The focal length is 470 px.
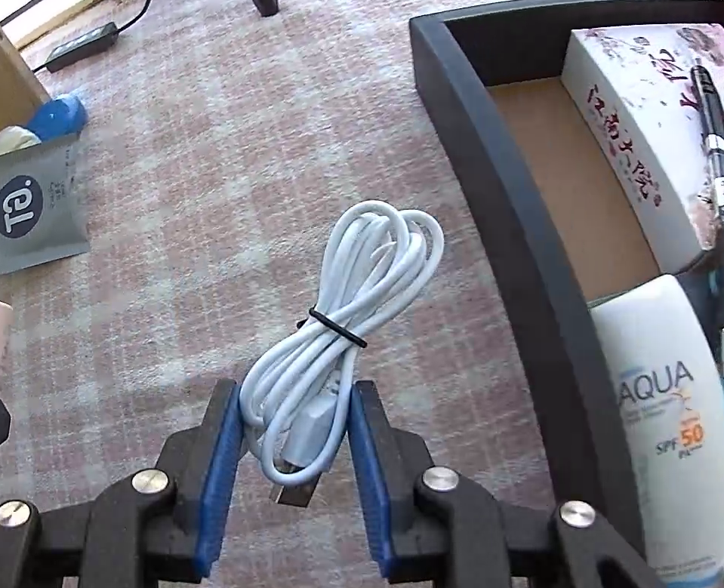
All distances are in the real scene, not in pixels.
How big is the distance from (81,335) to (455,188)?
189 millimetres

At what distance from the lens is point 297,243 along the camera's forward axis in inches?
7.78

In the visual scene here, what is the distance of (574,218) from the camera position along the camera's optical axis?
18.3cm

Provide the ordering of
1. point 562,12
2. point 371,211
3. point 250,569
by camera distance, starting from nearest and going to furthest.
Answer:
point 371,211, point 250,569, point 562,12

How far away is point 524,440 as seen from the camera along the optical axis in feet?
0.53

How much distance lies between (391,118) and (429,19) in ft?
0.18

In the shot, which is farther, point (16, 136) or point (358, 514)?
point (16, 136)

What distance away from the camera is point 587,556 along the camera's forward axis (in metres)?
0.06

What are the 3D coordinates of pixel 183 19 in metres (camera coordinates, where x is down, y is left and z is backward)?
(-0.195, 0.121, -0.269)

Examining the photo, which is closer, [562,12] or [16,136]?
[562,12]

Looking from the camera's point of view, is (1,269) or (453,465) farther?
(1,269)

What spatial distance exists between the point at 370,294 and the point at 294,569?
0.375 feet

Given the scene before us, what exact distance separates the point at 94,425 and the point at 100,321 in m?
0.05

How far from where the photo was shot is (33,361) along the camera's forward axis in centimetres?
19.3

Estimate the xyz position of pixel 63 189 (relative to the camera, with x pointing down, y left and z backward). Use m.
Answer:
(-0.057, 0.162, -0.211)

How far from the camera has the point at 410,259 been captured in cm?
11.7

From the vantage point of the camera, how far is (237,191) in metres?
0.21

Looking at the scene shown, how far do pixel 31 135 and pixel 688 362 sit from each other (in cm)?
33.4

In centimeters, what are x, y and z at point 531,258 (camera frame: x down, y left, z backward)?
(-1.1, -5.4, -13.9)

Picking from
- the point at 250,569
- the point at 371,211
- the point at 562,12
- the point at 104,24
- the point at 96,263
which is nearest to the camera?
the point at 371,211

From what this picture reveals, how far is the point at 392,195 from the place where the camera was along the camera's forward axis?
0.20 metres

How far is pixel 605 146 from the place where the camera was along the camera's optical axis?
0.615 feet

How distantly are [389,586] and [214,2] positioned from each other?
0.36 m
